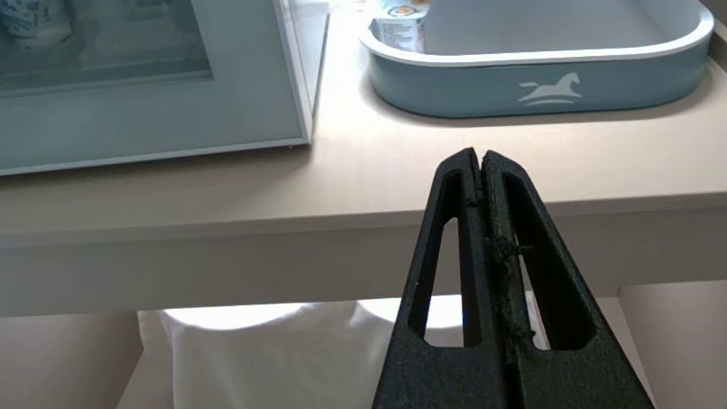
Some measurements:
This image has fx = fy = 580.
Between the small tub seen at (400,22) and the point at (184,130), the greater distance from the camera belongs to the small tub seen at (400,22).
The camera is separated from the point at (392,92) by 546 millimeters.
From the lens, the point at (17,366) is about 745 millimeters away.
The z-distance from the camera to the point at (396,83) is 537 millimeters.
